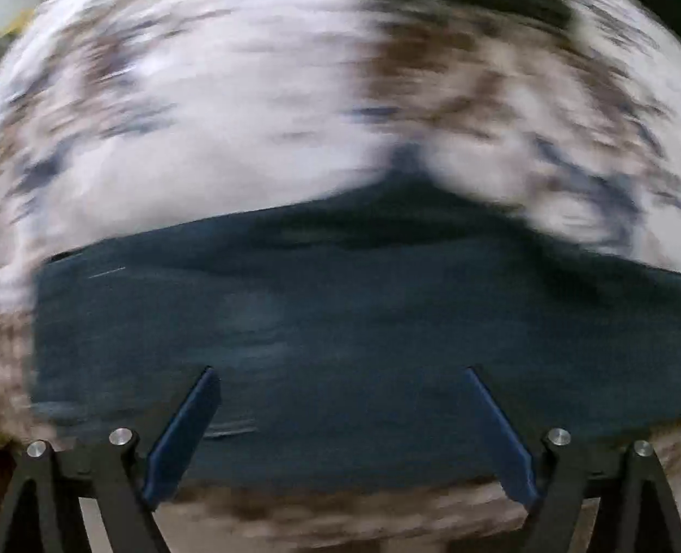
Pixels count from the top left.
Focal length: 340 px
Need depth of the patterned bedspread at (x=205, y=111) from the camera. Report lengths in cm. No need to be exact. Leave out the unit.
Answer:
26
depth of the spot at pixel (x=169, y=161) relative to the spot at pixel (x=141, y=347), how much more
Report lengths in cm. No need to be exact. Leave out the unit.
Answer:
5
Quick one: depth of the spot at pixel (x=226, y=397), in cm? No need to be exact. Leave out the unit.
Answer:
20
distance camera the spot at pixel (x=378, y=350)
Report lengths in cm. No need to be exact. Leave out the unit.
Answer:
21
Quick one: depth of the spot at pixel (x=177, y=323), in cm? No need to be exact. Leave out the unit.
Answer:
21
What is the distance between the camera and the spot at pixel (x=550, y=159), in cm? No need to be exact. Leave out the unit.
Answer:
25
